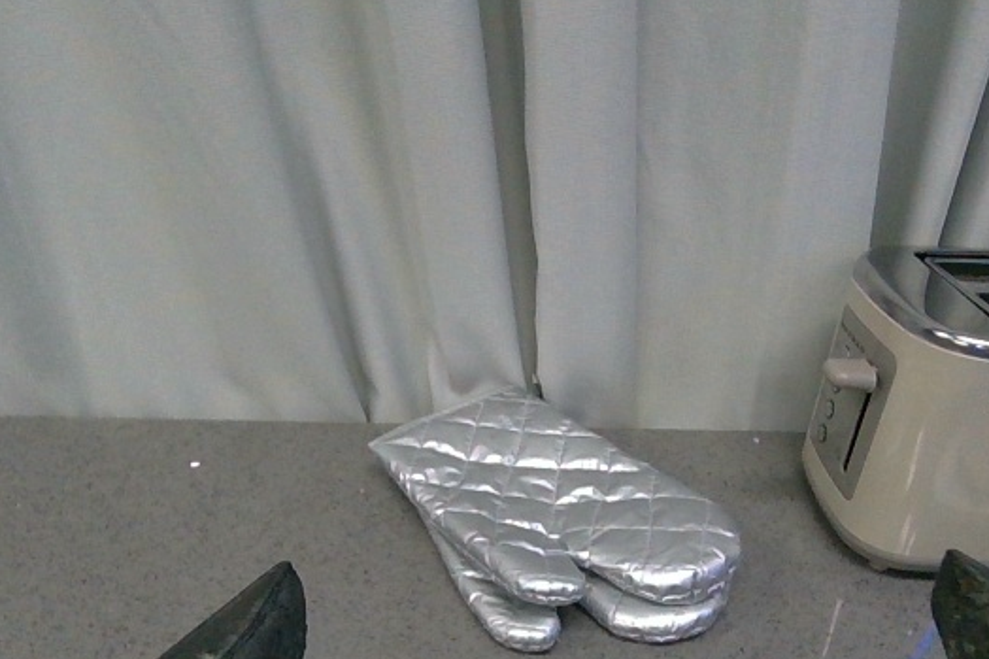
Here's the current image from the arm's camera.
Should the hand be moved left or right to match up with the toaster @ [978, 425]? Tell me briefly. -> Should be right.
